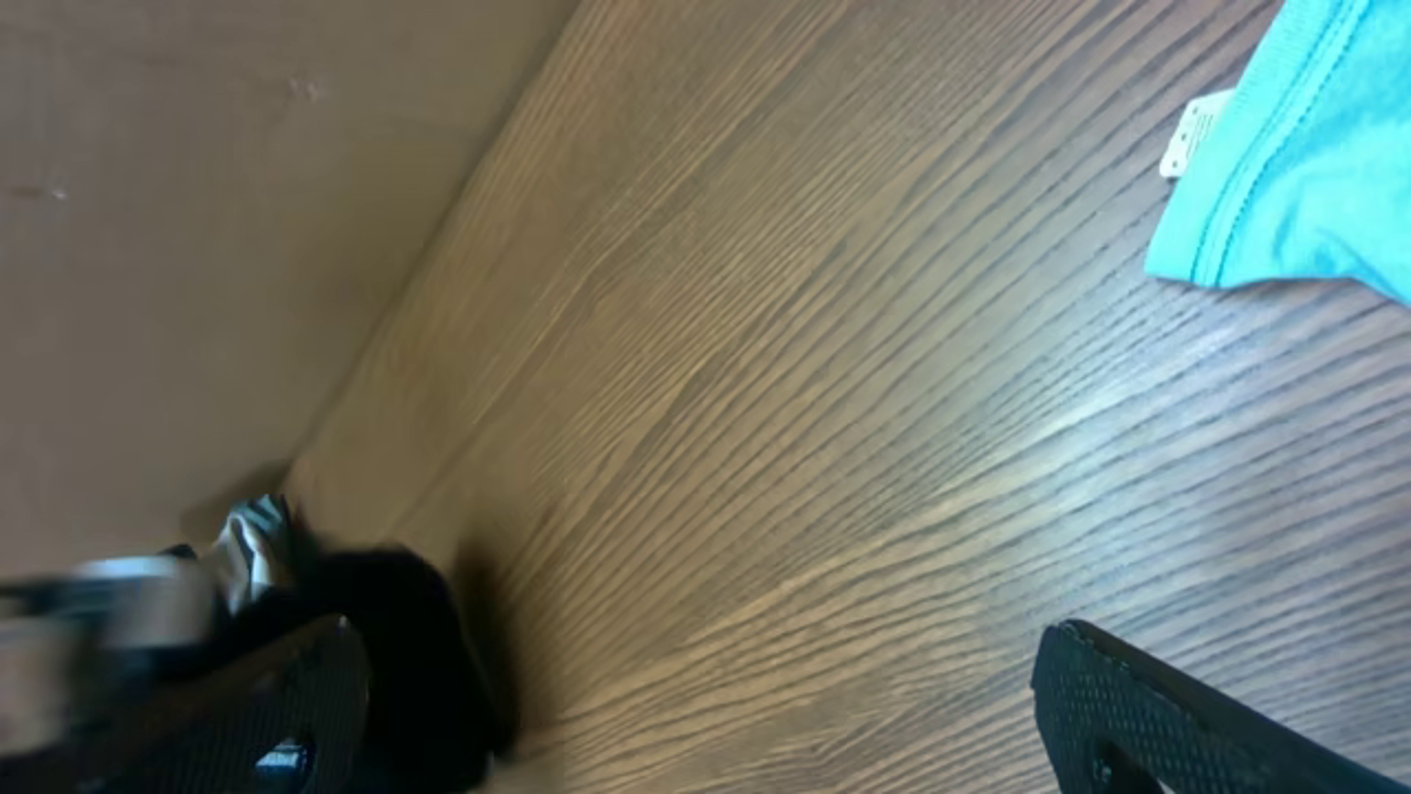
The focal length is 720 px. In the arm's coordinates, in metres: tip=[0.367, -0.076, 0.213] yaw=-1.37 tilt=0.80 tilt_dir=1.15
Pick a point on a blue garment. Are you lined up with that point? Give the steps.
Blue garment: pixel (1290, 201)
Going straight down, the gripper lands at: (1084, 491)
Gap right in the image ≈ 0.059 m
Gap up in the image ≈ 0.091 m
Image right, in the arm's axes = (cos(yaw), sin(yaw)) = (cos(-1.37), sin(-1.37)) = (0.199, -0.980)
Image up, in the arm's axes = (-sin(yaw), cos(yaw)) = (0.980, 0.199)
Move = gap right · image right + gap up · image up = 0.059 · (0.199, -0.980) + 0.091 · (0.980, 0.199) = (0.101, -0.040) m
New position = tip + move = (0.367, -0.076) + (0.101, -0.040) = (0.468, -0.116) m
Distance to move = √(0.101² + (-0.040)²) = 0.109 m
Lined up (within 0.02 m)? 0.109 ≥ 0.02, so no
